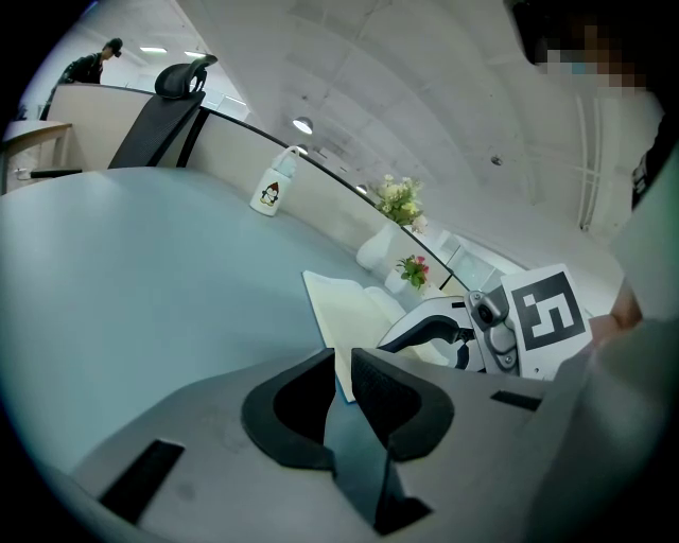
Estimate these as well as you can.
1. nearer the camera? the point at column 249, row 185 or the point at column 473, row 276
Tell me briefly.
Should be the point at column 249, row 185.
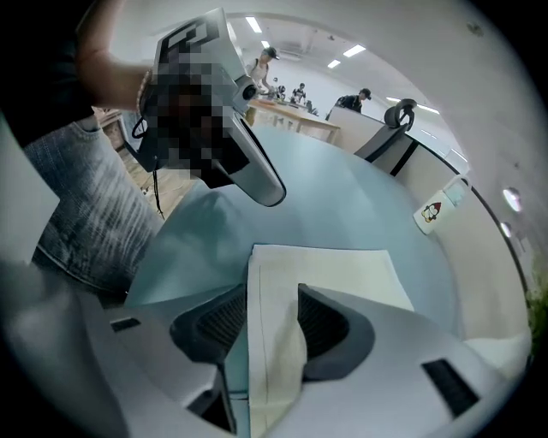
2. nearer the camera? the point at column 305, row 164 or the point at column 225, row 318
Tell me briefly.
Should be the point at column 225, row 318.
